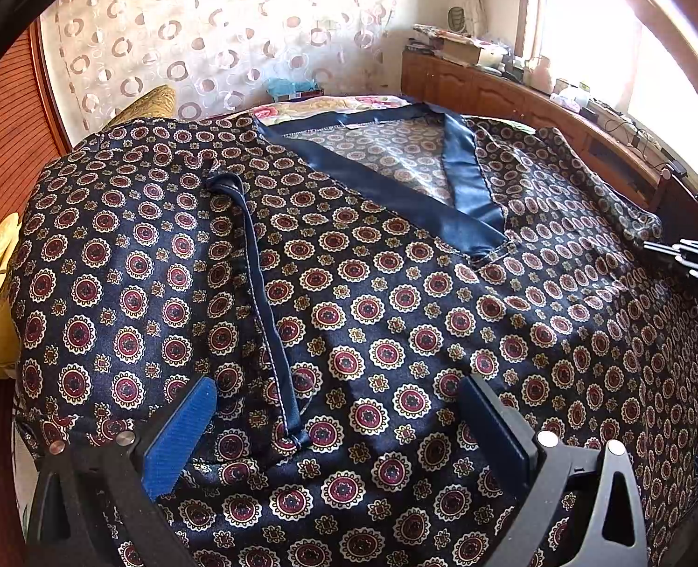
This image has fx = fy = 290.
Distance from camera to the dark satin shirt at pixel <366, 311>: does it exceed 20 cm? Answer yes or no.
no
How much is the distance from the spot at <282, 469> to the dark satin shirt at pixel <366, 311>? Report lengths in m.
0.077 m
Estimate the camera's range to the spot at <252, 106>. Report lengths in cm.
159.7 cm
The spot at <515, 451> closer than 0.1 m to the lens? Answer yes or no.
yes
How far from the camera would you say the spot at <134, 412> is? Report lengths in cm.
8.1 cm
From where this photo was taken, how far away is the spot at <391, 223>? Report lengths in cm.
17.0 cm
